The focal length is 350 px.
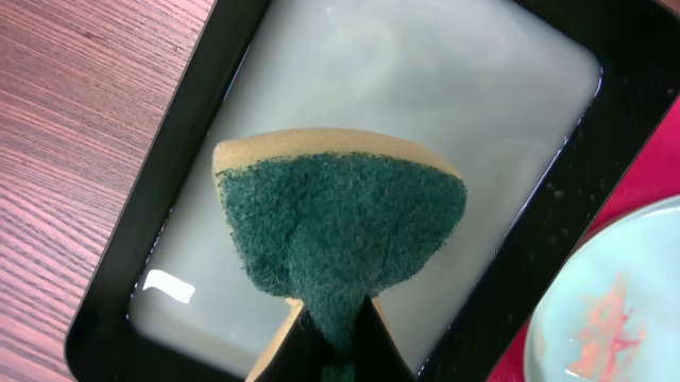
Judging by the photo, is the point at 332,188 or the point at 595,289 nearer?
the point at 332,188

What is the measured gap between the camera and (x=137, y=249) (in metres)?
0.174

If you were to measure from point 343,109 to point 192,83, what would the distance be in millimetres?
74

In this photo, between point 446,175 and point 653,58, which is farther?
point 653,58

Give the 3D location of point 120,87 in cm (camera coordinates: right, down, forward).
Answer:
(-11.4, -5.4, 17.7)

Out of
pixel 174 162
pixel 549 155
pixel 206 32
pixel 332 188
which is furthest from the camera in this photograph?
pixel 549 155

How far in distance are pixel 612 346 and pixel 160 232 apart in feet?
0.912

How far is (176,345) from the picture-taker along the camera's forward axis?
201 millimetres

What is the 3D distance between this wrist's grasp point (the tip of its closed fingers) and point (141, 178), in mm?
104

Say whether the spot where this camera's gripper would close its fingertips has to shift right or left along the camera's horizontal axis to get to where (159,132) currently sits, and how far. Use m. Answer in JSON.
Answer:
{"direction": "left", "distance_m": 0.072}

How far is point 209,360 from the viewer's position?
204 mm

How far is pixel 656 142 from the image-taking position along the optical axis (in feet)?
0.623

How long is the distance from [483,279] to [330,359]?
0.143 m

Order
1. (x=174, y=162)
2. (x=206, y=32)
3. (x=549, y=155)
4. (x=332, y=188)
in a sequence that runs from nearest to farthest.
(x=332, y=188)
(x=206, y=32)
(x=174, y=162)
(x=549, y=155)

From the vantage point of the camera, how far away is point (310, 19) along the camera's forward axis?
0.567ft

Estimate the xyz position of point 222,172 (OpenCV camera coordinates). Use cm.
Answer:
(-2.4, -0.4, 7.1)

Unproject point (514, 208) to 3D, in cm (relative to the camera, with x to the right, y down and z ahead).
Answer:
(9.8, 0.9, 19.2)

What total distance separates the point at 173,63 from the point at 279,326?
156 millimetres

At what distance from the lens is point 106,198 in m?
0.187

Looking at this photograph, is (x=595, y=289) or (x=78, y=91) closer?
(x=78, y=91)

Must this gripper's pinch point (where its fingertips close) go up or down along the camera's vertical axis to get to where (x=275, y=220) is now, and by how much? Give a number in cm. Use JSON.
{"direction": "up", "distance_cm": 2.8}

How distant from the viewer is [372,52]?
0.177 m

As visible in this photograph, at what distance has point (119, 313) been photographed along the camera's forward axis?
18.8 cm

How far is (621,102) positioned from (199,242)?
229 mm

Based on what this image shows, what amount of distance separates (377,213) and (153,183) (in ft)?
0.402

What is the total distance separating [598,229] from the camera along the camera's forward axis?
198mm

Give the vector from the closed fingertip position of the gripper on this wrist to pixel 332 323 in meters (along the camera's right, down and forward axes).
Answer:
(-0.001, -0.004, -0.016)
